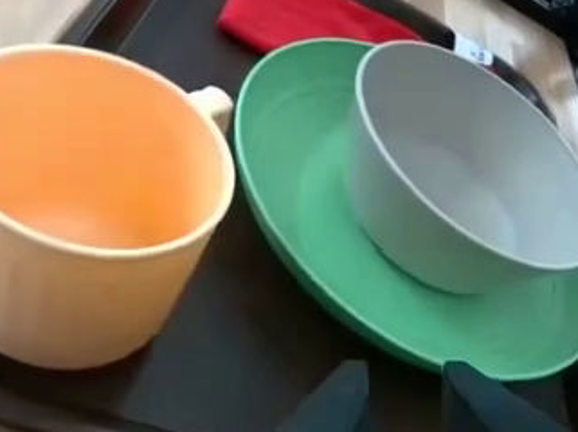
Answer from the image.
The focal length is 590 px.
If I'm looking through this camera, how far away is the cup seen at [85, 180], in centimetres? Roughly is fine. -> 24 cm
How far laterally do the gripper fingers have to travel to be aligned with the cup seen at [85, 180], in centimetres? Roughly is fine. -> 12 cm left
